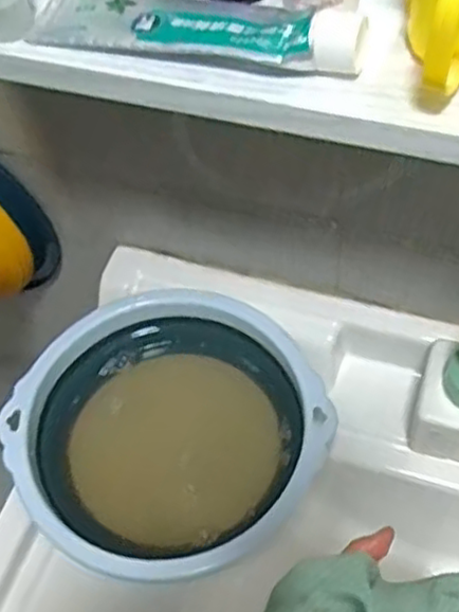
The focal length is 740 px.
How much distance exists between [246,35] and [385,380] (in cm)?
36.2

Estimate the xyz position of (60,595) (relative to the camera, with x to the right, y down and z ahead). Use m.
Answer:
(-0.140, 0.239, 0.597)

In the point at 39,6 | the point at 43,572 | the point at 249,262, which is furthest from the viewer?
the point at 249,262

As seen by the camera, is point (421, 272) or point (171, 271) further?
point (171, 271)

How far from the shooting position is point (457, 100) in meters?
0.337

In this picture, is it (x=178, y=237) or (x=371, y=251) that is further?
(x=178, y=237)

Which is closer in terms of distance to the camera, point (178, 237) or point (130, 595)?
point (130, 595)

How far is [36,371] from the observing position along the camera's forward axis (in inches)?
23.46

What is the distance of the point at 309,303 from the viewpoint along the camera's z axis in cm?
65.2

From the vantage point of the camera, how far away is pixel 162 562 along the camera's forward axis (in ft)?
1.662

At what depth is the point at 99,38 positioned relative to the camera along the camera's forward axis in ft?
1.230

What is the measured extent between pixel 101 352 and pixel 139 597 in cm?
21.0

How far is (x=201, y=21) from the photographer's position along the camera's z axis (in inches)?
14.44

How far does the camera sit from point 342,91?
1.140 ft

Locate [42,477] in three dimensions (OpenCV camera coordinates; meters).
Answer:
(-0.145, 0.133, 0.571)

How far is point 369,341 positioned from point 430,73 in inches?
14.25

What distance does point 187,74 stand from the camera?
0.359 metres

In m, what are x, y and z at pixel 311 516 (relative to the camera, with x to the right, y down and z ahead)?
(0.077, 0.197, 0.675)

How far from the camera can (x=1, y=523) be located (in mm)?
596

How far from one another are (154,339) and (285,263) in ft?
0.430

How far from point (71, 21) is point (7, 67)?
0.133ft

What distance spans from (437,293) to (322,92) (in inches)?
12.24

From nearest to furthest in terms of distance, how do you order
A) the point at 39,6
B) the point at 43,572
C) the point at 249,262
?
the point at 39,6 → the point at 43,572 → the point at 249,262
